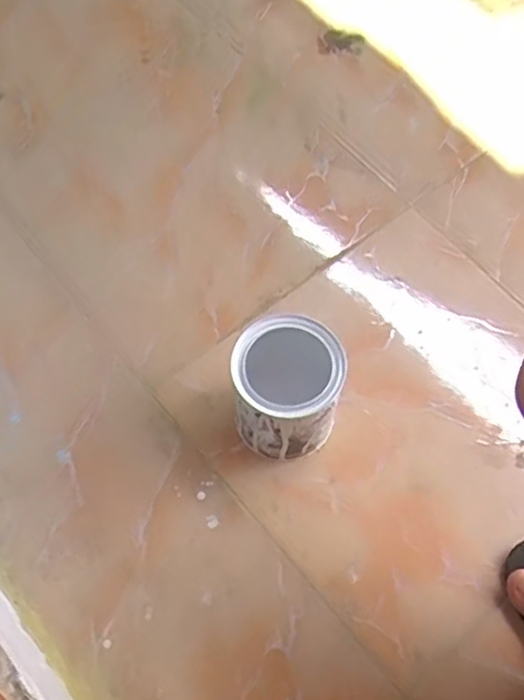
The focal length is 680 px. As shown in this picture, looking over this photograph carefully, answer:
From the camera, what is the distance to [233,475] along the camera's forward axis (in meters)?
0.70

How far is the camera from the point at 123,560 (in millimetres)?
669

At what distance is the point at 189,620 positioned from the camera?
64.1 cm

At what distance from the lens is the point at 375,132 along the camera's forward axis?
923 millimetres

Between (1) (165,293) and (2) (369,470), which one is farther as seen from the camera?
(1) (165,293)

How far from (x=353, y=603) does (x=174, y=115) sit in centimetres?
66.0

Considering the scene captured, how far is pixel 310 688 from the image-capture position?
24.11 inches

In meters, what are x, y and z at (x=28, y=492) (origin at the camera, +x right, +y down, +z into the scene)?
(-0.241, 0.147, 0.703)

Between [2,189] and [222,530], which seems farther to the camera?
[2,189]

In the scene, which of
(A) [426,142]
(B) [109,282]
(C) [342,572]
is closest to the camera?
(C) [342,572]

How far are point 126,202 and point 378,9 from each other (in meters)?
0.61

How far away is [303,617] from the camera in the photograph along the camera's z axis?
64.3 centimetres

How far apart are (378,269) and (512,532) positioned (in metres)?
0.34

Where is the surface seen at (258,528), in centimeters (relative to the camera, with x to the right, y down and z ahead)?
(-0.3, 18.1, 68.0)

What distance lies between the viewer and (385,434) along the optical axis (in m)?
0.73

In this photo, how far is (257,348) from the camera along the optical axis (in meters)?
0.63

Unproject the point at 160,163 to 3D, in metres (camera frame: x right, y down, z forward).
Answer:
(-0.130, -0.238, 0.889)

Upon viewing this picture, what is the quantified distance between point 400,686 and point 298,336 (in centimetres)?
34.2

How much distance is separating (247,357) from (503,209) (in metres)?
0.44

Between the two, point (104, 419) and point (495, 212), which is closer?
point (104, 419)

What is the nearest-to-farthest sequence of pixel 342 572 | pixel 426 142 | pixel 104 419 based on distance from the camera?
pixel 342 572, pixel 104 419, pixel 426 142

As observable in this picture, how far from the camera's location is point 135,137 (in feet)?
2.98

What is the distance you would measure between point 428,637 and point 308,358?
293 mm
